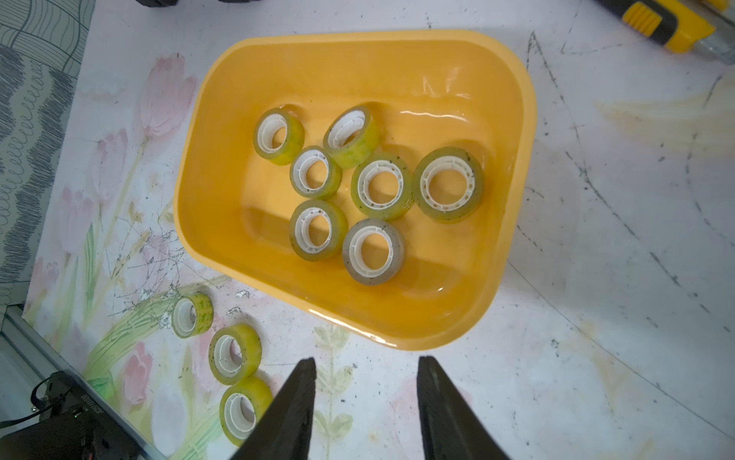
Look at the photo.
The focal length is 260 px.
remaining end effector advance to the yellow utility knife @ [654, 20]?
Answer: Only counting the approach direction, the yellow utility knife @ [654, 20] is forward of the fingertip plane by 122 millimeters.
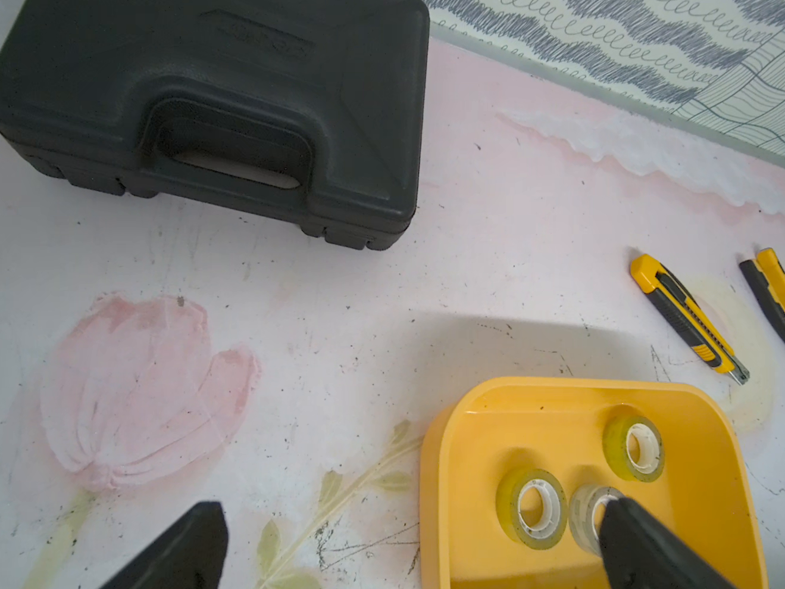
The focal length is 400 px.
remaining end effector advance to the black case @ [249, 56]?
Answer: Only counting the approach direction, the black case @ [249, 56] is forward of the fingertip plane by 221 millimeters.
